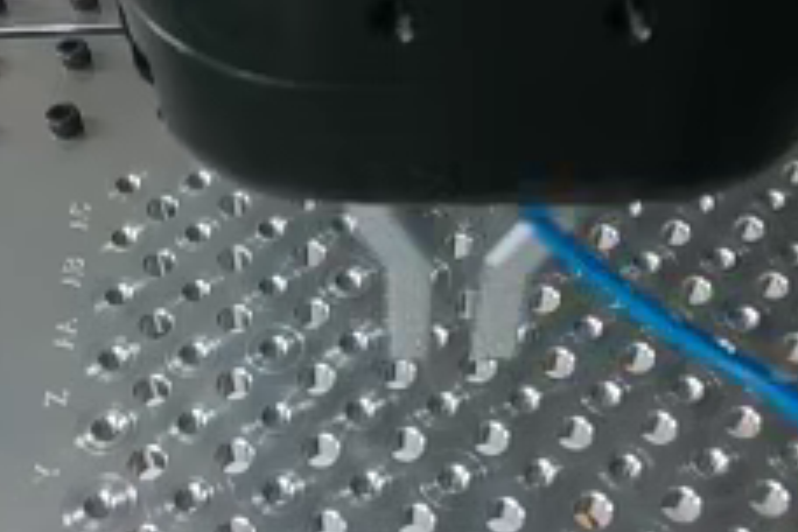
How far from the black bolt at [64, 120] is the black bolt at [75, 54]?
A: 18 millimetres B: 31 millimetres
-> B
